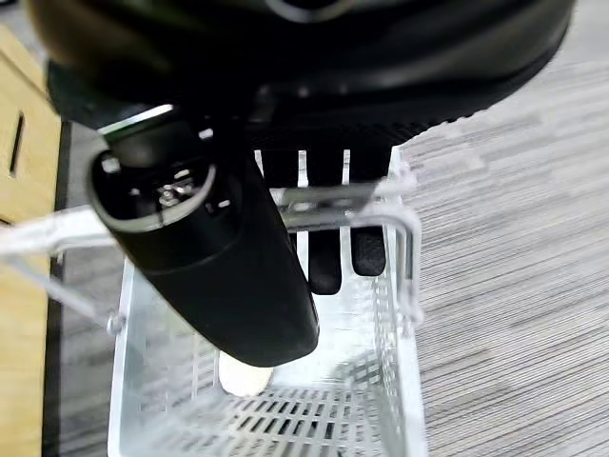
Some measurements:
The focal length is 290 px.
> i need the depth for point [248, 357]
approx. 0.097 meters
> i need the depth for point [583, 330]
approx. 0.568 meters
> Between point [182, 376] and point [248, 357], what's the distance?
approx. 0.277 meters
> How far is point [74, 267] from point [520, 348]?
approx. 1.022 meters
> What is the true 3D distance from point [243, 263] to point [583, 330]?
approx. 0.788 meters
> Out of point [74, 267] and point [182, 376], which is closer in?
point [182, 376]
